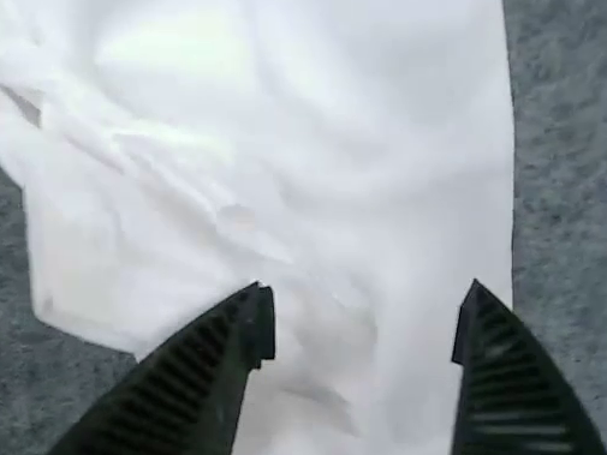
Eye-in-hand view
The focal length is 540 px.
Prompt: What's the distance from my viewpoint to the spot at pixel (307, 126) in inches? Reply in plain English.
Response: Maybe 5.8 inches.

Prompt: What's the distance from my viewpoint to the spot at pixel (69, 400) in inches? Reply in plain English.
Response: Maybe 7.0 inches.

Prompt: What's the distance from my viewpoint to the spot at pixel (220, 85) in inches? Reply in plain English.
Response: Maybe 5.5 inches.

